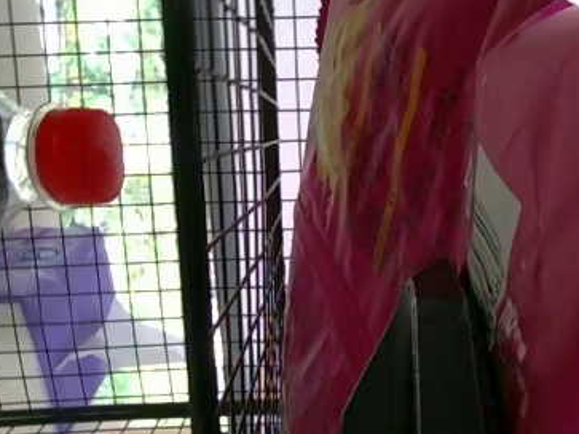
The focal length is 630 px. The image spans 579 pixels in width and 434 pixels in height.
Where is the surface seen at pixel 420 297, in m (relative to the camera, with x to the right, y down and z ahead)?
(0.017, 0.011, 0.081)

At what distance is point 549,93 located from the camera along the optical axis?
6.6cm

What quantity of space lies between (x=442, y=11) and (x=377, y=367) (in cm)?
6.6

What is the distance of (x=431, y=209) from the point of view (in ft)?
0.35

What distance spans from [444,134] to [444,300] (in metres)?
0.04

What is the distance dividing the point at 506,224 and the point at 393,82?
0.06 meters

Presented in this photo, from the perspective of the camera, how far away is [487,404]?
0.217 ft

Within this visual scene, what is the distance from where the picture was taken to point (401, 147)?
119mm

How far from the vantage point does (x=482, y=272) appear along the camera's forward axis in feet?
0.25

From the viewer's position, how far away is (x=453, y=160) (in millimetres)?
101

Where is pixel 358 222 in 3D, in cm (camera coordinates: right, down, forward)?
(1.5, 0.1, 13.6)

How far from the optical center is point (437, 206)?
0.10m

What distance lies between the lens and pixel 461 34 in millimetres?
104

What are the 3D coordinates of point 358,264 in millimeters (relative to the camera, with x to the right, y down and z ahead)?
(15, 10, 134)

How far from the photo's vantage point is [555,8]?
8.1cm
